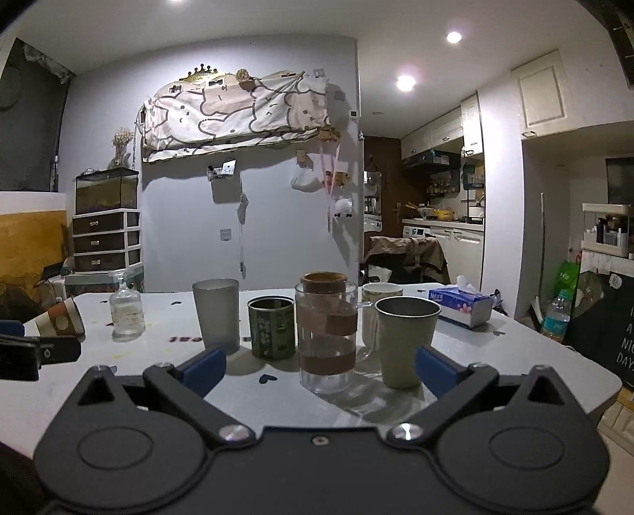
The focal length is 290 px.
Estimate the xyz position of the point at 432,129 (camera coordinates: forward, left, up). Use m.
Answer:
(2.607, -1.108, 1.492)

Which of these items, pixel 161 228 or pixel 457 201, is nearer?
pixel 161 228

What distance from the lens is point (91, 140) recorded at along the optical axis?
1137mm

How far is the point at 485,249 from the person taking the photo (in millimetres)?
1931

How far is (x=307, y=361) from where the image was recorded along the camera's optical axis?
1.127ft

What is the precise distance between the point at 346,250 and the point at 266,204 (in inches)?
17.83

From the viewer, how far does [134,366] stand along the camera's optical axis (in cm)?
37.6

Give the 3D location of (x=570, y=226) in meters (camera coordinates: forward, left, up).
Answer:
(1.541, -1.775, 0.354)

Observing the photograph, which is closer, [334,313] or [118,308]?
[334,313]

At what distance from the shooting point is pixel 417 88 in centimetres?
186.5

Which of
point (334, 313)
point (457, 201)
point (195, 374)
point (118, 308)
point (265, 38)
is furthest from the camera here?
point (457, 201)

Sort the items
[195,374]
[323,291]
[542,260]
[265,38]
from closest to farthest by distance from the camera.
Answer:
[195,374] < [323,291] < [265,38] < [542,260]

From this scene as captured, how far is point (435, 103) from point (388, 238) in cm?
158.7

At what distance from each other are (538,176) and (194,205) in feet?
6.661

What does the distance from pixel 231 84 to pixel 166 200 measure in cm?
67.3

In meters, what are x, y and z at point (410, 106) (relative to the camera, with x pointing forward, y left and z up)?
(2.237, -0.772, 1.504)

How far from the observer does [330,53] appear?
49.06 inches

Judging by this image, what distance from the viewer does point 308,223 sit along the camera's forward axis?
141.4 cm

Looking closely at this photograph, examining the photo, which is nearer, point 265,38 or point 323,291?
point 323,291

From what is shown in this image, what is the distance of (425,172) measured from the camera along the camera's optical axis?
11.027 feet

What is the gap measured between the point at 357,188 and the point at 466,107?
1.453 metres

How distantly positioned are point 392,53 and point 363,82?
47.8 centimetres

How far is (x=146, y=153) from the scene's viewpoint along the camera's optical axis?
118.9cm
